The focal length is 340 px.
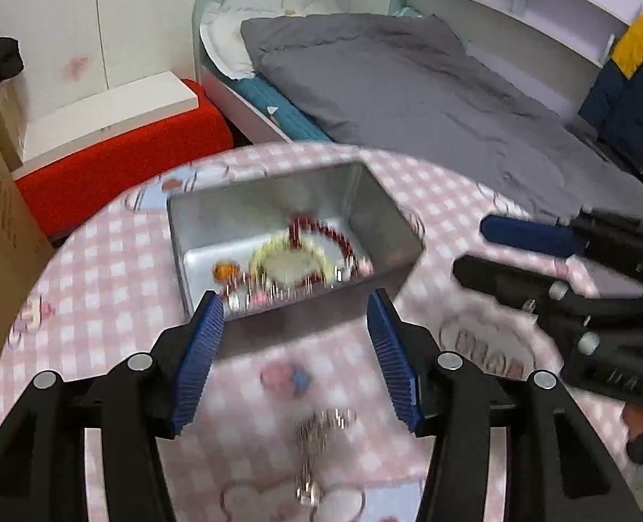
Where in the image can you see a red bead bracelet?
[338,236]

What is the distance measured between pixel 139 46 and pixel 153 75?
0.472 ft

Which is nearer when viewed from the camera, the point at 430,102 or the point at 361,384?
the point at 361,384

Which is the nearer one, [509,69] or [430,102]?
[430,102]

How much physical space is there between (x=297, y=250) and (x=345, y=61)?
0.968 meters

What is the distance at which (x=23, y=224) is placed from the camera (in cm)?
64.4

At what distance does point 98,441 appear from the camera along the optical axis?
15.7 cm

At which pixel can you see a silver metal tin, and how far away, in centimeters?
(380, 202), 23.5 centimeters

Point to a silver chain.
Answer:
[320,442]

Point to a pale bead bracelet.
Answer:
(287, 257)

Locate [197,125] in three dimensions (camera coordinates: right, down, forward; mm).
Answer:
(-412, -446, 1008)

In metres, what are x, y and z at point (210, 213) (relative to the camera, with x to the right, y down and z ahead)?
(-0.076, -0.032, 0.224)

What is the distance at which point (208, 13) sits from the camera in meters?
0.968

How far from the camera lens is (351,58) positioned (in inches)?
38.87

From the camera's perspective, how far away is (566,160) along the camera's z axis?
80.1cm

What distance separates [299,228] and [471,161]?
0.653 metres

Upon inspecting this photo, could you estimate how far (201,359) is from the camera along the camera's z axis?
9.5 centimetres

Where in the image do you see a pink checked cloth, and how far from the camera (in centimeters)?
(107, 279), 22.5 centimeters

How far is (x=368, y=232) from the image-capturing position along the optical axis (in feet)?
0.855

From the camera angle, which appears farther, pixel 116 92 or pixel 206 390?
pixel 116 92

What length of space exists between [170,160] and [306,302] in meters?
1.048

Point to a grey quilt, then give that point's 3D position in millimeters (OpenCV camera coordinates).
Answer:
(402, 94), at (249, -481, 892)

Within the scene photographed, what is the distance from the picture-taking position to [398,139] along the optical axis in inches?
30.26
